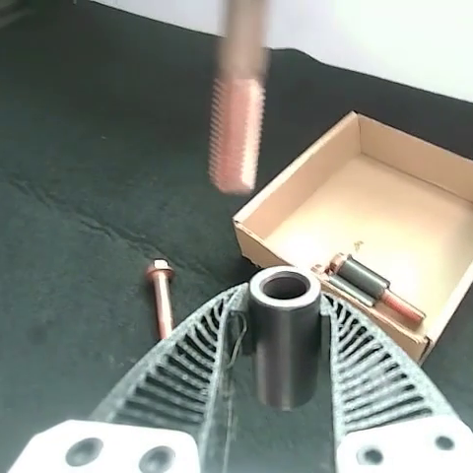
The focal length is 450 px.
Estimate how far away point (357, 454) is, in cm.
7.4
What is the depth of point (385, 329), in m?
0.286
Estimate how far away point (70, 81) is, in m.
0.518
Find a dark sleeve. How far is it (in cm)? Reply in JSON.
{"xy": [285, 340], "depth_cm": 11.8}
